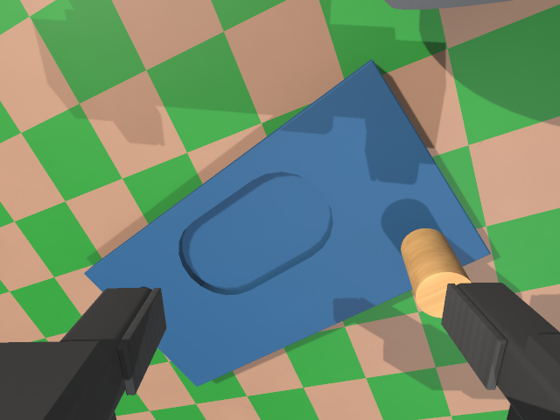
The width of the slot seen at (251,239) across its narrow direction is 4.2 cm.
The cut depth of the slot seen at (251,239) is 0.4 cm.
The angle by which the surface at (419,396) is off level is 0°.
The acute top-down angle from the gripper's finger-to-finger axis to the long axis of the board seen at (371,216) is 36°.
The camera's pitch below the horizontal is 65°.
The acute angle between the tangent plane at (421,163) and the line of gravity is 90°.
